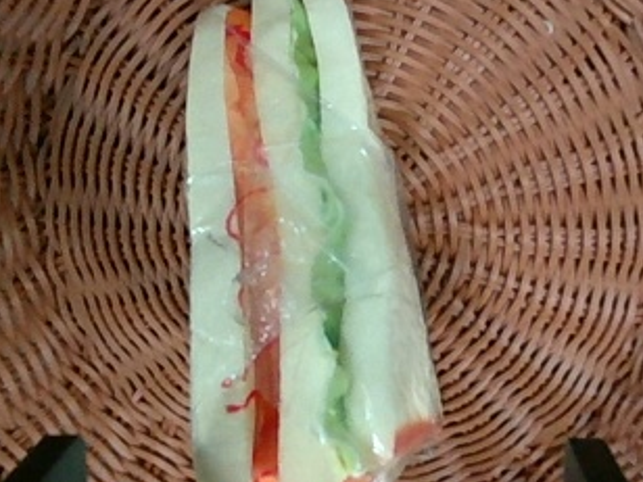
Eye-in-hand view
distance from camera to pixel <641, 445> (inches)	10
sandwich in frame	Yes
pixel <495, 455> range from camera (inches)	11
